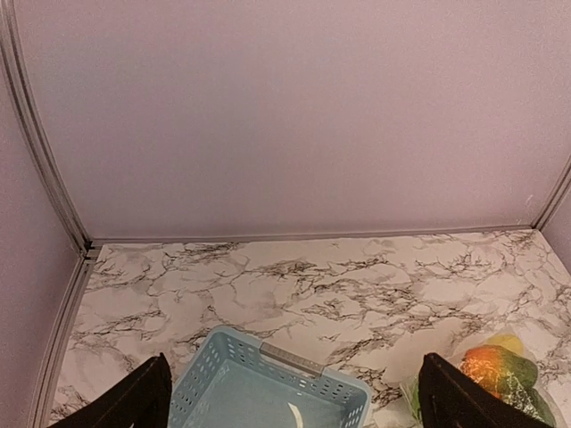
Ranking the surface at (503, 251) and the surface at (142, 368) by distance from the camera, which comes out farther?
The surface at (503, 251).
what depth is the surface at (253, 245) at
22.6 in.
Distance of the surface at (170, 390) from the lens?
3.7 in.
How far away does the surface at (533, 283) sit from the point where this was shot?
20.4 in.
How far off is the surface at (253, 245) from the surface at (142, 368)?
19.5 in.
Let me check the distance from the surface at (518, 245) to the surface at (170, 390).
31.8 in.
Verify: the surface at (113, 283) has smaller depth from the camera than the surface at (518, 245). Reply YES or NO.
YES.
